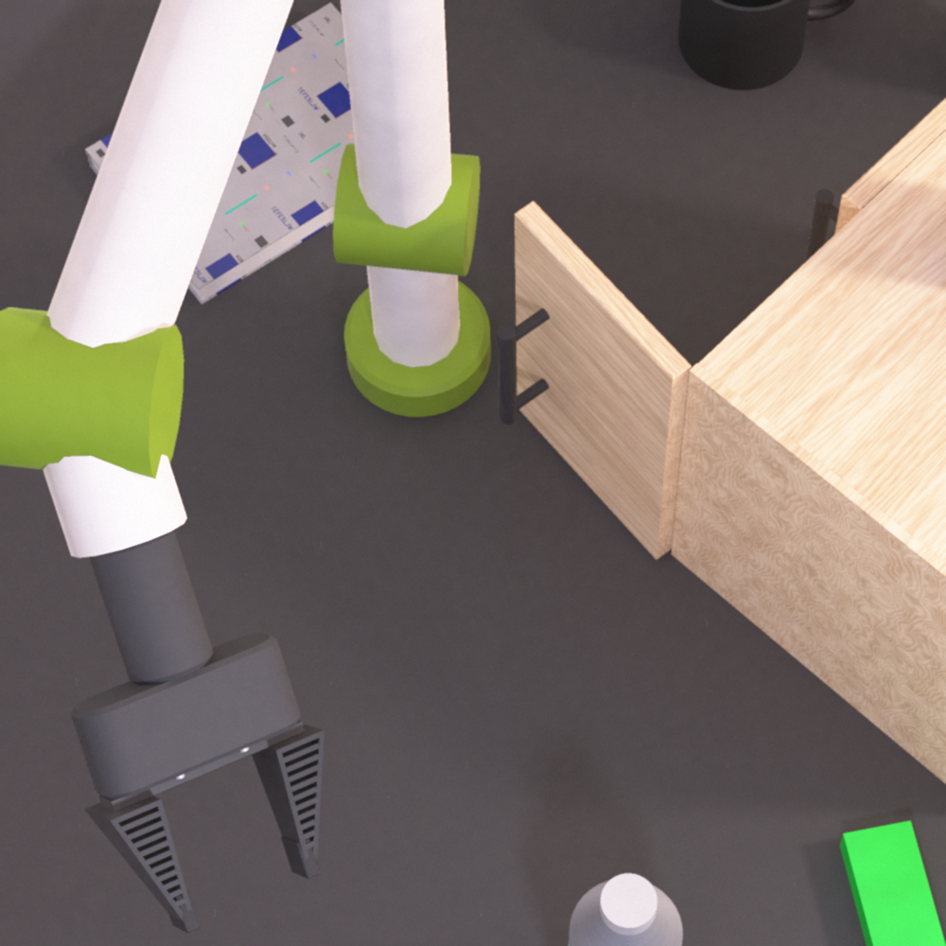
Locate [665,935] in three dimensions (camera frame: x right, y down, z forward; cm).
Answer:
(10.4, 25.0, 147.3)

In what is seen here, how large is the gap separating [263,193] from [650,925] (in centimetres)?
62.6

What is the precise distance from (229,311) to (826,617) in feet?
1.538

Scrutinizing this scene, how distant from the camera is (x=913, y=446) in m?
1.500

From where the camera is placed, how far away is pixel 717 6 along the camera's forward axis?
1.825m

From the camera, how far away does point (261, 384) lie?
1800mm

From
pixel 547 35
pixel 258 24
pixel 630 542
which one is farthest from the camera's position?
pixel 547 35

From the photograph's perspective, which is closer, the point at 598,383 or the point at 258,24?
the point at 258,24

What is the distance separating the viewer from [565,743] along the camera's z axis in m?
1.679

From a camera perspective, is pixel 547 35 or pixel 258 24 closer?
pixel 258 24

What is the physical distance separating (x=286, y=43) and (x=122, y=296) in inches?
27.96

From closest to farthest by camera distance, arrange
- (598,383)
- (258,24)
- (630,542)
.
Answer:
(258,24) → (598,383) → (630,542)

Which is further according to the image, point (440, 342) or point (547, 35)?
point (547, 35)

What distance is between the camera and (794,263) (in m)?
1.834

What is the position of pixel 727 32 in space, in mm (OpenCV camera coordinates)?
(172, -299, 1845)

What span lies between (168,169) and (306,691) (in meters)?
0.549

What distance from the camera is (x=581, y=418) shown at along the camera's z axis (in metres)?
1.691

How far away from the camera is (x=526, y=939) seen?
1622mm

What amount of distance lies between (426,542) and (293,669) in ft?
0.394

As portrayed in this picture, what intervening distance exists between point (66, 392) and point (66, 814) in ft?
1.674

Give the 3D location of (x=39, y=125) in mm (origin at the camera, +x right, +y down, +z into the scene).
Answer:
(-303, -243, 1899)

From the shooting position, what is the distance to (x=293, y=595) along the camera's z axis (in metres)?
1.729

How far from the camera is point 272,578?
173.5 cm
